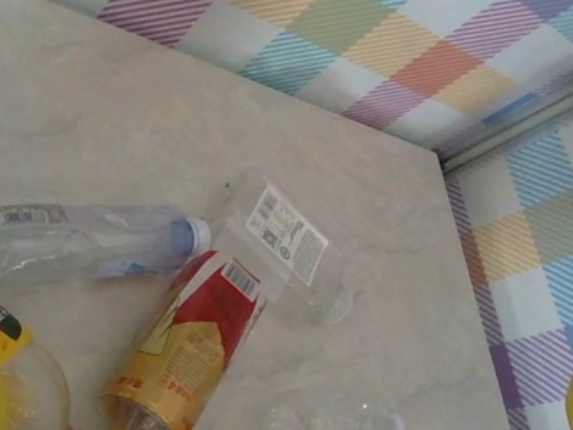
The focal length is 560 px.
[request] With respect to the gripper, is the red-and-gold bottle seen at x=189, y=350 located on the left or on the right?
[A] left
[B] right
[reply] [A]
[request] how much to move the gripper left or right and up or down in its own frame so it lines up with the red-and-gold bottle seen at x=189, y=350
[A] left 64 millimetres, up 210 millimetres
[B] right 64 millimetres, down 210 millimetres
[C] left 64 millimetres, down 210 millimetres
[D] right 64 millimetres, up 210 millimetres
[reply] [C]
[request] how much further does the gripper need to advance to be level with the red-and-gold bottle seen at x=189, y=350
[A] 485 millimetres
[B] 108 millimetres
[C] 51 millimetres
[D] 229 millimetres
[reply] [D]
